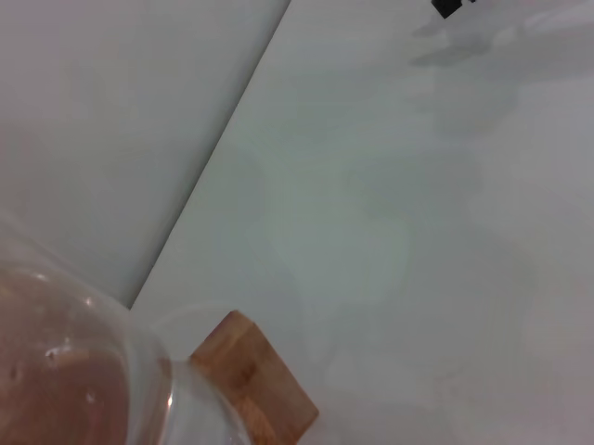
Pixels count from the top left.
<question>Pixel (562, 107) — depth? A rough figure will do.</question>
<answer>About 0.46 m.</answer>
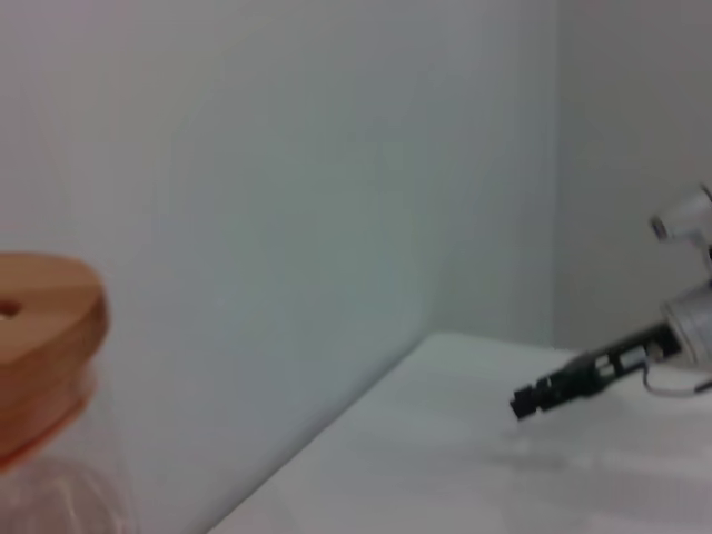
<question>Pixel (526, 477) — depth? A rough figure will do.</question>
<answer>About 0.62 m.</answer>
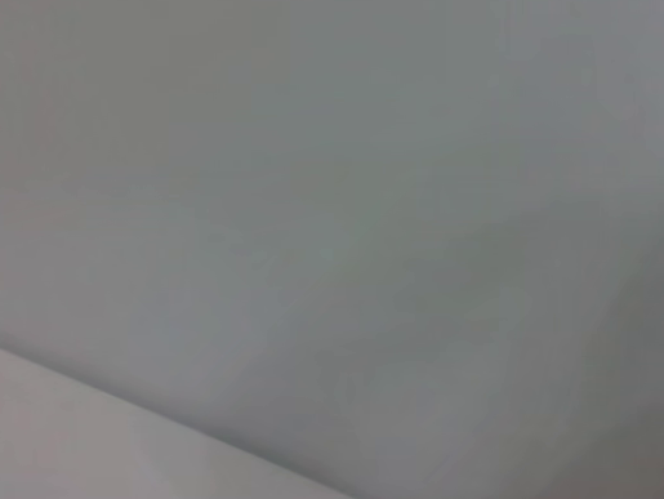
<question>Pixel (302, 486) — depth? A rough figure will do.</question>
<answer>About 0.45 m.</answer>
